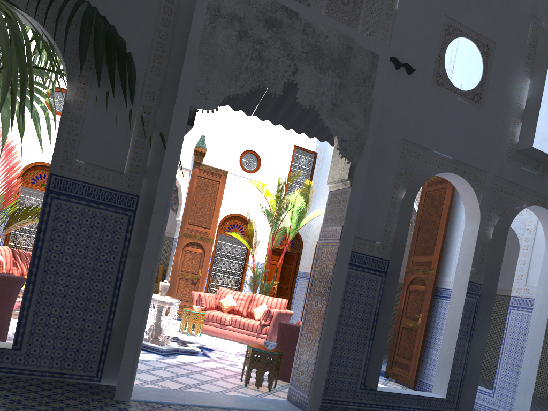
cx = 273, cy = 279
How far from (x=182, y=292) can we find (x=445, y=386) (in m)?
4.80

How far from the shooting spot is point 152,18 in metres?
2.67

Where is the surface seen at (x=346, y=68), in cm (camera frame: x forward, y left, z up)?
(287, -44, 129)

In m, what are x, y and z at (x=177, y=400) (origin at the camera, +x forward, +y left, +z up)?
(2.65, 0.55, -0.68)

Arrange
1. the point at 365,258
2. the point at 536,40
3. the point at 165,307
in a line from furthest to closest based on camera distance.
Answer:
the point at 165,307 → the point at 536,40 → the point at 365,258

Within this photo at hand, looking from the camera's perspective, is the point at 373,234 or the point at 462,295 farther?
the point at 462,295

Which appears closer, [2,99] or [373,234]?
[2,99]

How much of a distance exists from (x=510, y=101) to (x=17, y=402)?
4058 mm

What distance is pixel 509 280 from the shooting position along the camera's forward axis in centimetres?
713

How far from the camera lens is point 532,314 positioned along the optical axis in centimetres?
410

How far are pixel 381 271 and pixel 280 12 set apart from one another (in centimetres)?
181

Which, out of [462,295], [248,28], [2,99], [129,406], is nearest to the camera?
[2,99]

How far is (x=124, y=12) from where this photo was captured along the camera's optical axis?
2.61 m

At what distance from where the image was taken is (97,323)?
8.75ft

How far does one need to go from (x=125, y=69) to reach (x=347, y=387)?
248cm

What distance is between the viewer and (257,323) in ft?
20.6

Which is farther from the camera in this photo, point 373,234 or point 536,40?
point 536,40

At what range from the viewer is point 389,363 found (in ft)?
18.6

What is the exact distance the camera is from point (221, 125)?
24.9 ft

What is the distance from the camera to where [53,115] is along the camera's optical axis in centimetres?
357

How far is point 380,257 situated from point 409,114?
1.06 meters

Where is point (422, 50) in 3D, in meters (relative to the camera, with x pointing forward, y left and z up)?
(3.44, -1.09, 1.68)

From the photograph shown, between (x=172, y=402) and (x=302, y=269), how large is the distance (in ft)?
19.4
